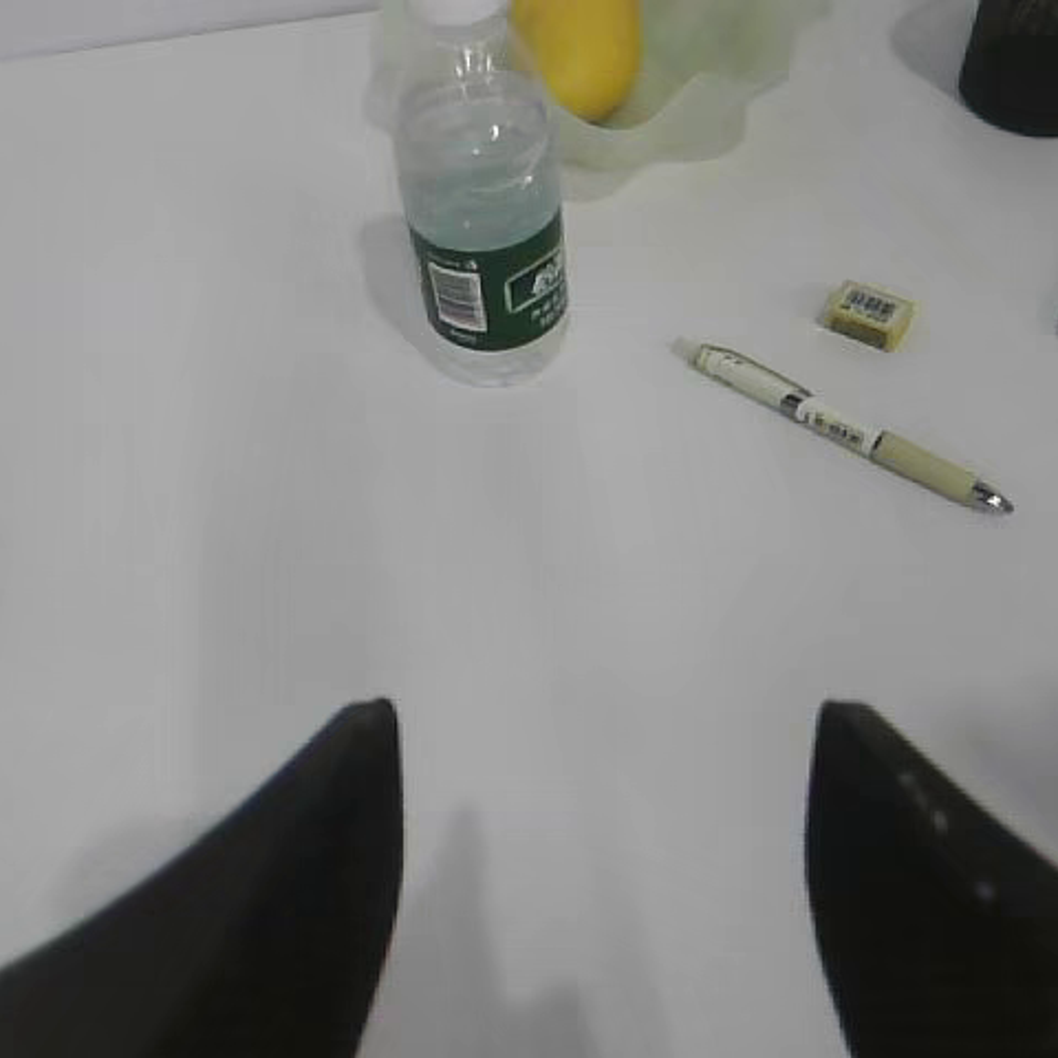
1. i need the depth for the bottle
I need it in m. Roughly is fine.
Its depth is about 0.37 m.
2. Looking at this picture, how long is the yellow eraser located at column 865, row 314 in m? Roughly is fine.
I make the yellow eraser located at column 865, row 314 about 0.03 m.
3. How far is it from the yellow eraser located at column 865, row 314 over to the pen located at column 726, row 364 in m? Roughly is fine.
About 0.06 m.
